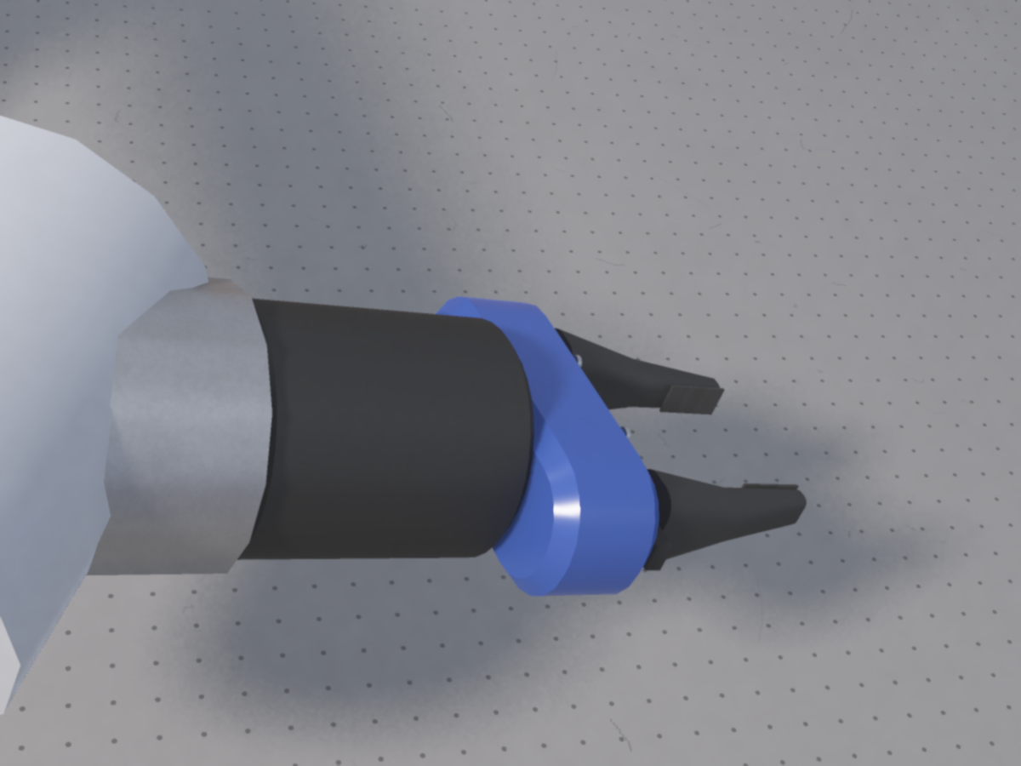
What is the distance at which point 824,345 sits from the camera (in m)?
0.694

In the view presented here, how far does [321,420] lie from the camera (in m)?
0.358

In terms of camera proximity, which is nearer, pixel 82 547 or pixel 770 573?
pixel 82 547

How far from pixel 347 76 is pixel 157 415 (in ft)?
1.530

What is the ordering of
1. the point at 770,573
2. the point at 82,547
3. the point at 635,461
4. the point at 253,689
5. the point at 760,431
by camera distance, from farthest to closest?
the point at 760,431, the point at 770,573, the point at 253,689, the point at 635,461, the point at 82,547

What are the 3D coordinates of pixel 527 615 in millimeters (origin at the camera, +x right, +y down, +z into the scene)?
(7, 87, 550)

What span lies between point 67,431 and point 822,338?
1.491ft

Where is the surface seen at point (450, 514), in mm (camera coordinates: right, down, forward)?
(-16, 34, 383)

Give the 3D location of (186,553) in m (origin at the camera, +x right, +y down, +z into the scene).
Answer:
(-0.078, 0.041, 0.353)

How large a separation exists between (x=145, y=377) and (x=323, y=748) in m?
0.205

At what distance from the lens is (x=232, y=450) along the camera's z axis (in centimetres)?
34.3

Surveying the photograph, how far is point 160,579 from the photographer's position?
529mm

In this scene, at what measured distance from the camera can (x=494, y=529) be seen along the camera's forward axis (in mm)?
394

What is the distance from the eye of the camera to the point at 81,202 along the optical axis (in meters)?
0.340

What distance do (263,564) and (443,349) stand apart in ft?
0.623

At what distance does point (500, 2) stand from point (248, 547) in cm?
55.3

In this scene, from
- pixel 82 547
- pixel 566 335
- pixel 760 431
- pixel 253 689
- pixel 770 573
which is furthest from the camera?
pixel 760 431

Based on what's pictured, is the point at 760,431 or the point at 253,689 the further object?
the point at 760,431

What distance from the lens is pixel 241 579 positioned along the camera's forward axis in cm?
53.6

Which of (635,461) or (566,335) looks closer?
(635,461)

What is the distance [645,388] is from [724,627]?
138 mm

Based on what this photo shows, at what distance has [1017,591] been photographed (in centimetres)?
60.9

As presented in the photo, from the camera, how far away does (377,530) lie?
14.84 inches
